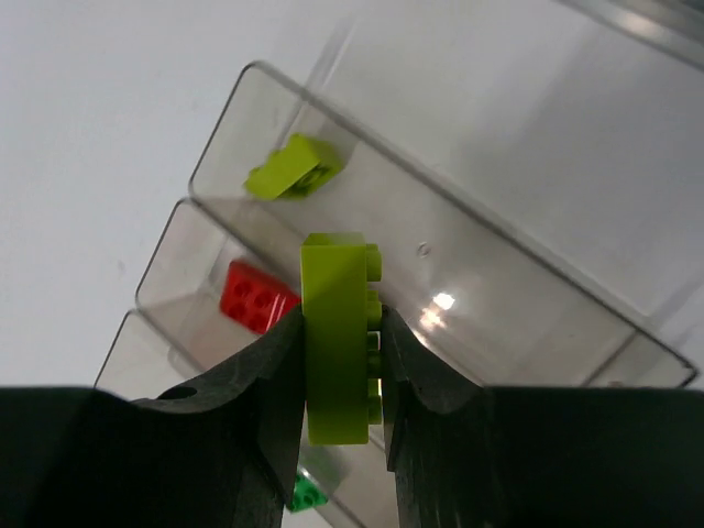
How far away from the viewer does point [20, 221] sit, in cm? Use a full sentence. The depth of point [20, 221] is 38.6 centimeters.
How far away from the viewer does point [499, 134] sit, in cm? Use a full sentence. The depth of point [499, 134] is 22.2 centimeters.
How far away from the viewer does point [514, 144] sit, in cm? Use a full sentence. The depth of point [514, 144] is 22.0 centimeters.
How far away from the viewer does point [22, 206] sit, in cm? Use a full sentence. The depth of point [22, 206] is 38.3 centimeters.
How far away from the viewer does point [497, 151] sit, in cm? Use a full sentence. The depth of point [497, 151] is 22.3 centimeters.
